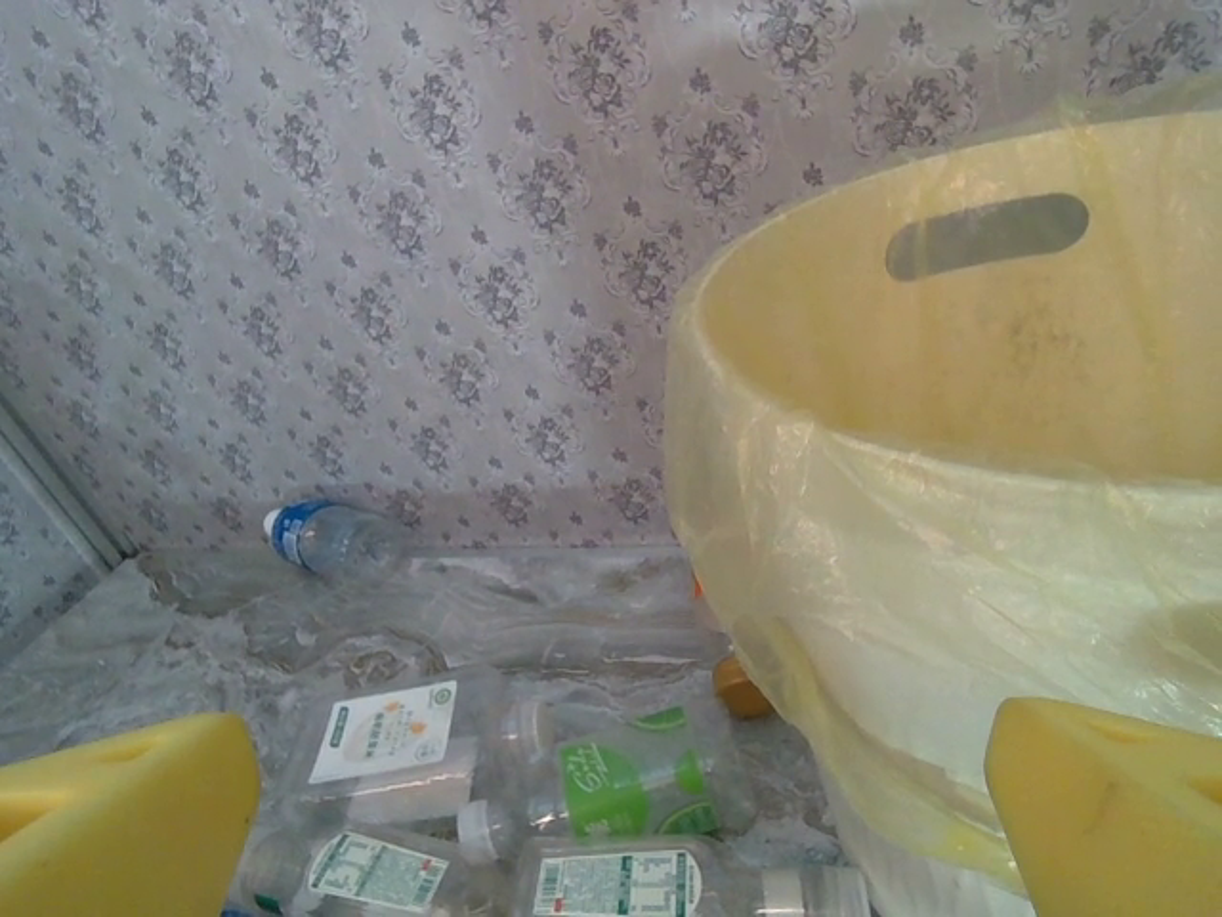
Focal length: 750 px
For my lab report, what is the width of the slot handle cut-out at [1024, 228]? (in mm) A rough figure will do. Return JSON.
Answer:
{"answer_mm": 26}
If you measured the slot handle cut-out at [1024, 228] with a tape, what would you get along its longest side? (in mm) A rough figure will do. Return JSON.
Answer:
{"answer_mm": 89}
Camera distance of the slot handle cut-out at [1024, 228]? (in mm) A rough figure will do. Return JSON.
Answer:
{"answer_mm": 344}
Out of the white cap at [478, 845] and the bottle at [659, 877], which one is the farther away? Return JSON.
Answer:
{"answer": "white cap"}
